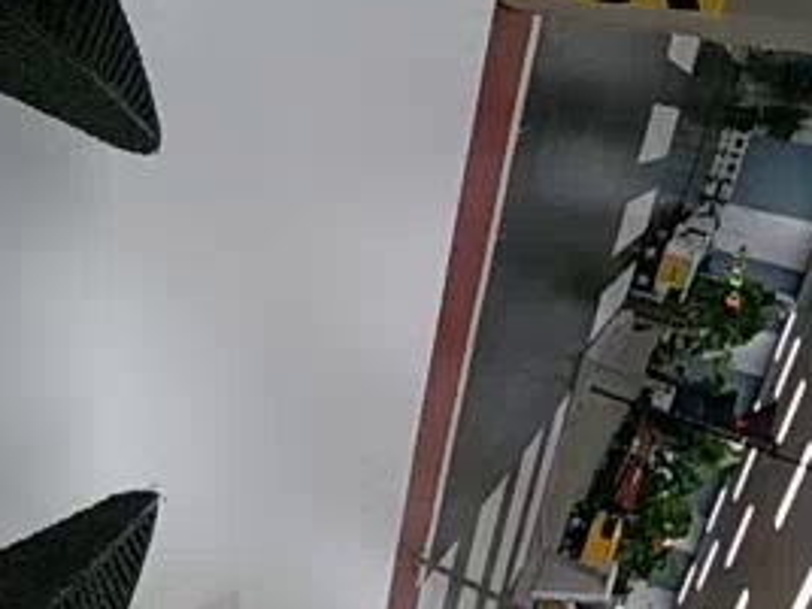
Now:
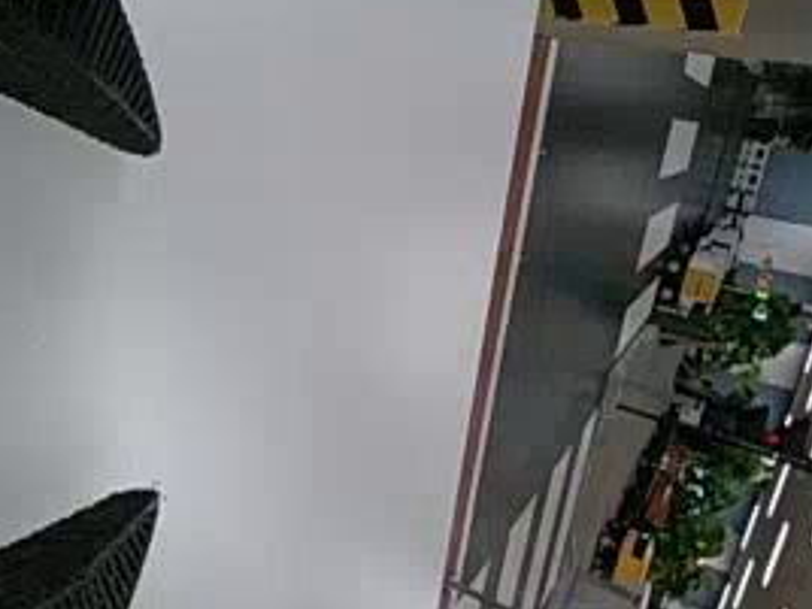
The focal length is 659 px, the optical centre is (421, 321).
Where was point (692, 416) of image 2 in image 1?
[663, 401]
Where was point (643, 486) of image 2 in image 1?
[614, 468]
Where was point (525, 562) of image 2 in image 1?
[495, 541]
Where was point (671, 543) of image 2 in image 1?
[639, 525]
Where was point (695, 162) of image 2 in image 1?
[674, 149]
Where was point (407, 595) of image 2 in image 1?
[359, 569]
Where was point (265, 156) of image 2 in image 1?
[190, 97]
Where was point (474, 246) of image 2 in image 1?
[431, 213]
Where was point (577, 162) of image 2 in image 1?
[557, 145]
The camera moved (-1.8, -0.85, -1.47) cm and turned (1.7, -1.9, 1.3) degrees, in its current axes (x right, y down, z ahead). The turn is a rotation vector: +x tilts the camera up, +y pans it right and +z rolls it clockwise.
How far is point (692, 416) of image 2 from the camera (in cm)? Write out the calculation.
Match in image 1: (663, 401)
Lens distortion: small
Without the rotation = (663, 401) rotated by (-1.7, 1.9, -1.3) degrees = (691, 416)
Parallax in x = 691 - 692 = -1 px, too small to triangulate
Depth: about 982.8 cm
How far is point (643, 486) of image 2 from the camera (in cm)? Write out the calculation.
Match in image 1: (614, 468)
Lens distortion: small
Without the rotation = (614, 468) rotated by (-1.7, 1.9, -1.3) degrees = (643, 486)
Parallax in x = 643 - 643 = 0 px, too small to triangulate
Depth: about 1022.3 cm
